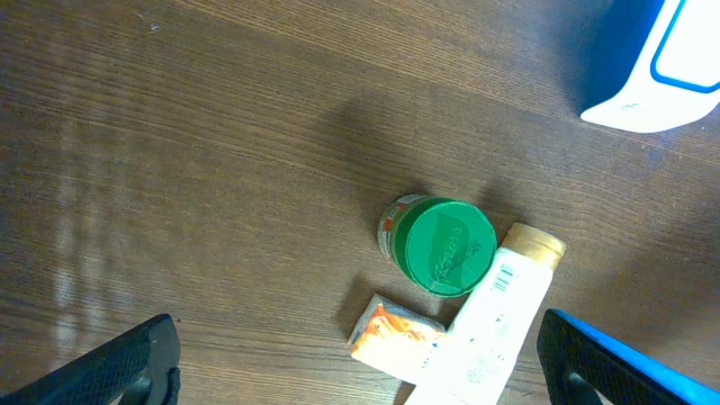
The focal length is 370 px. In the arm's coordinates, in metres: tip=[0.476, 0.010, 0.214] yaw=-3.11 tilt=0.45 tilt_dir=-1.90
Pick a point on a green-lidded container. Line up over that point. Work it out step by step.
Green-lidded container: at (435, 232)
Spot straight below the gripper: (315, 233)
Gap right in the picture ≈ 0.074 m
Gap up in the picture ≈ 0.010 m
Picture right, in the arm's axes = (cos(yaw), sin(yaw)) = (cos(-3.11), sin(-3.11)) = (-1.000, -0.032)
Picture up, in the arm's axes = (-sin(yaw), cos(yaw)) = (0.032, -1.000)
Move = gap right × picture right + gap up × picture up = 0.074 × (-1.000, -0.032) + 0.010 × (0.032, -1.000) = (-0.074, -0.012) m
New position = tip + move = (0.476, 0.010) + (-0.074, -0.012) = (0.402, -0.002) m
Length of the move = √((-0.074)² + (-0.012)²) = 0.075 m
Lined up to begin with (within 0.02 m)? 0.075 ≥ 0.02, so no
